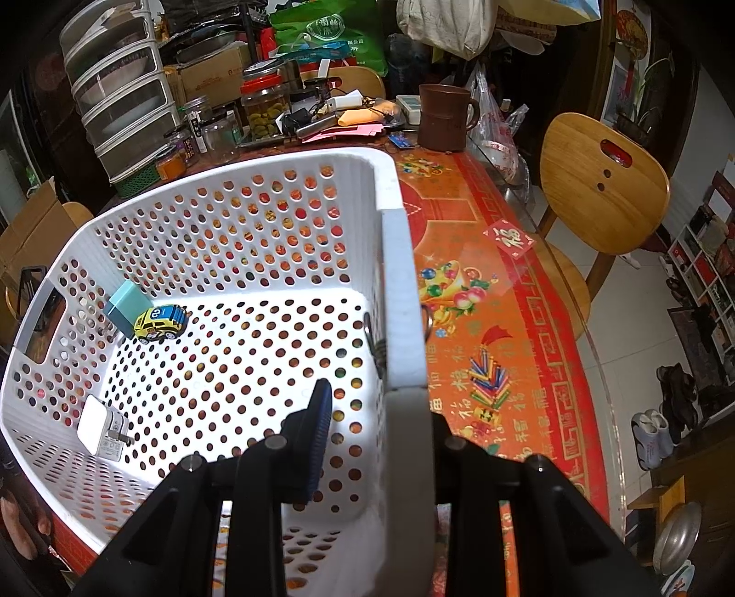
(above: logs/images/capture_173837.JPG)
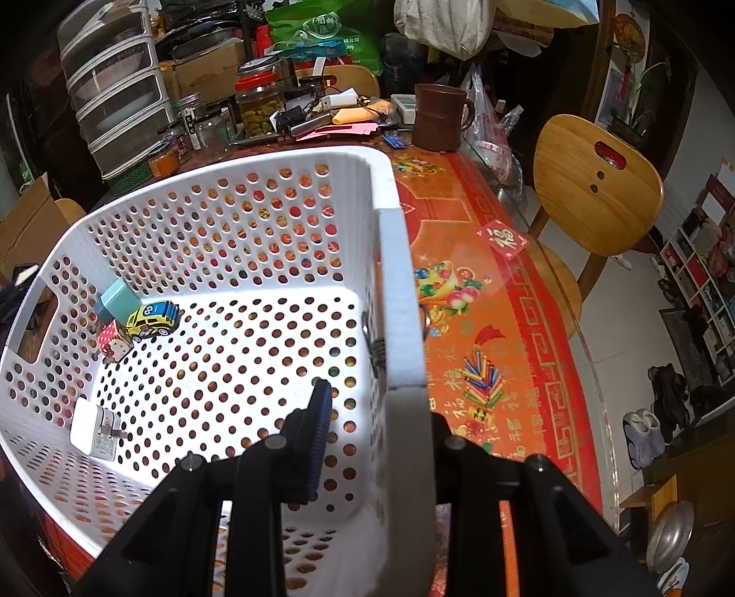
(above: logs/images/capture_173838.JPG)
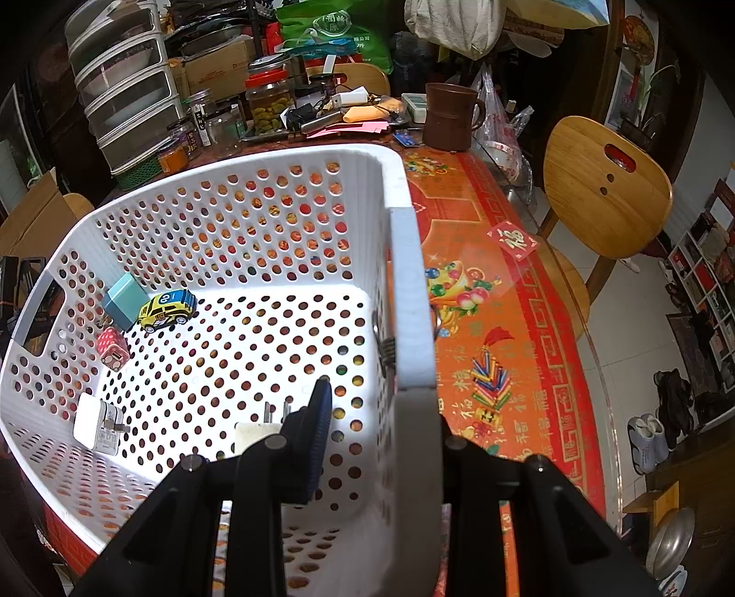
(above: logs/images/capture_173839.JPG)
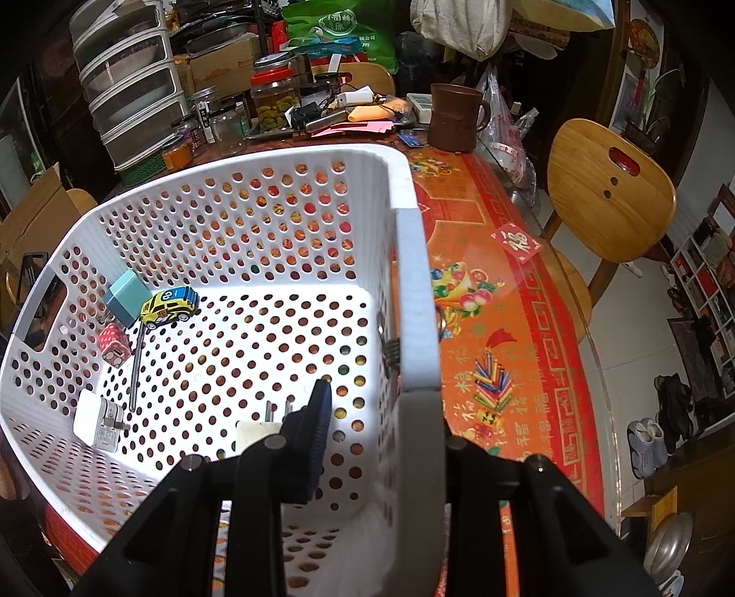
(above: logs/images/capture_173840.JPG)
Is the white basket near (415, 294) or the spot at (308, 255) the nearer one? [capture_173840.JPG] Closer: the white basket near (415, 294)
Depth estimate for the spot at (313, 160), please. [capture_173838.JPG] Around 14.9 centimeters.
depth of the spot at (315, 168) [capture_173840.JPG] It's 15.4 centimeters away.
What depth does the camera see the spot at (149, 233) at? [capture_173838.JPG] It's roughly 18.2 centimeters from the lens.
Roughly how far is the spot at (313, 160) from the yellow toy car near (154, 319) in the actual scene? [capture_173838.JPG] I get 18.9 centimeters.
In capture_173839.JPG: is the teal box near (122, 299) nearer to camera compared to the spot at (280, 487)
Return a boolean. False
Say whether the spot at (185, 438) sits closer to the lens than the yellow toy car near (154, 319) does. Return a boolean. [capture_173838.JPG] True
